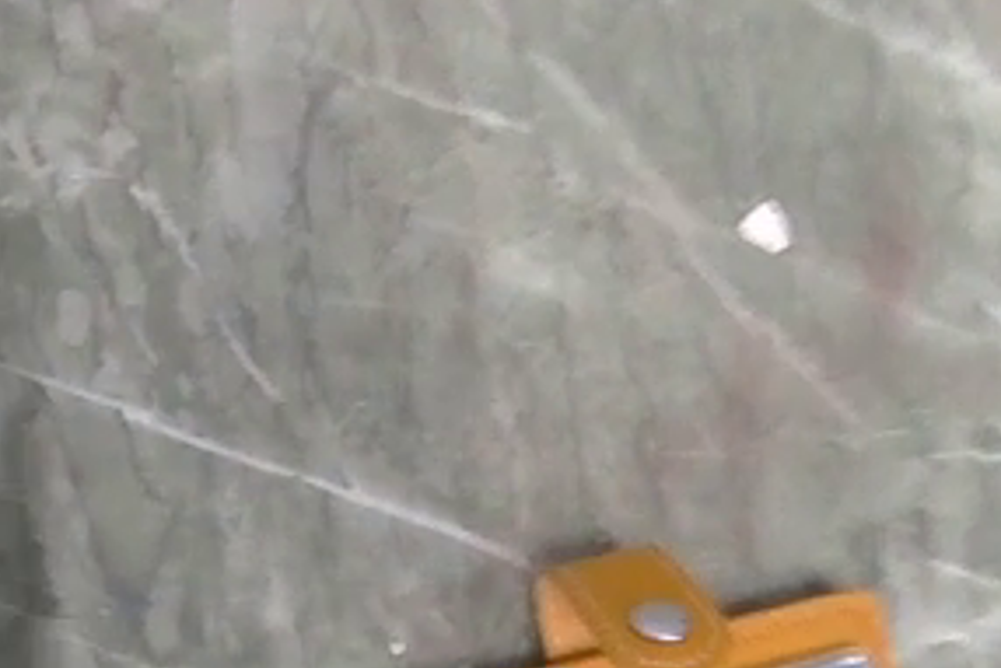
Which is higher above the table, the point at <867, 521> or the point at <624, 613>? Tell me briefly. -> The one that's higher is the point at <624, 613>.
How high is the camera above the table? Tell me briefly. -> The lens's height over the table is 27.2 cm.
